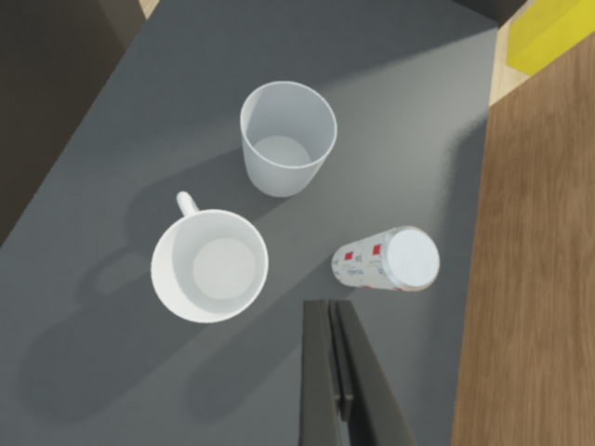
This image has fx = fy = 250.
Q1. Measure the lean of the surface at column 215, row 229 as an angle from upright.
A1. approx. 5 deg

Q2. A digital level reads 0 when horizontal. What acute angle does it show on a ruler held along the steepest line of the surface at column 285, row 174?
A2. approx. 90 deg

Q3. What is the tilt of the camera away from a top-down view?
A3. approx. 16 deg

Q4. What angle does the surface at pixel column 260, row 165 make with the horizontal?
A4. approx. 90 deg

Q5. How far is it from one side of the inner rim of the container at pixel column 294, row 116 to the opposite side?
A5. approx. 9 cm

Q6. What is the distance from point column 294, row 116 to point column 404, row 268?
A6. approx. 22 cm

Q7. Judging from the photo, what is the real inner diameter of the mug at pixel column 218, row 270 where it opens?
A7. approx. 9 cm

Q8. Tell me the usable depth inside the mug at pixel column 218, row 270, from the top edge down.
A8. approx. 10 cm

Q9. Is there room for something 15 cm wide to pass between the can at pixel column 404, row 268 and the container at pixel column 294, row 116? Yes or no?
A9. no

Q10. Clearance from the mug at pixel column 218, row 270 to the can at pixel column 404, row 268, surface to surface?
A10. approx. 9 cm

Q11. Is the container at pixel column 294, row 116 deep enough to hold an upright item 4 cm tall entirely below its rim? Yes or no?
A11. yes

